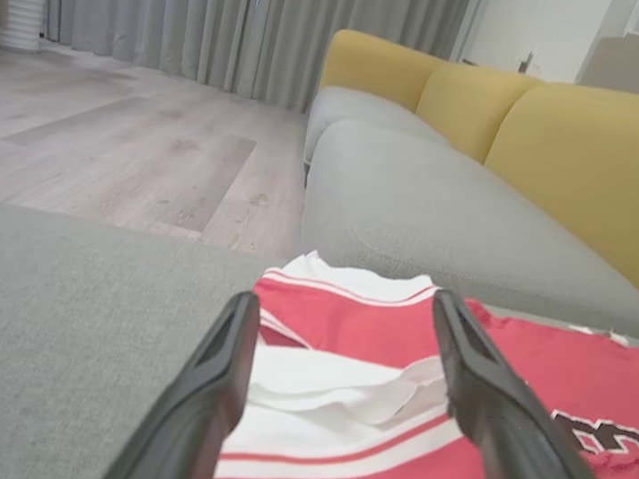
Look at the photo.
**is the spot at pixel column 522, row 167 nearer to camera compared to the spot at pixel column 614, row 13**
yes

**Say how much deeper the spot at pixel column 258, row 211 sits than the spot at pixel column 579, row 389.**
about 3.9 ft

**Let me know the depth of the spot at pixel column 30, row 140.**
about 4.9 ft

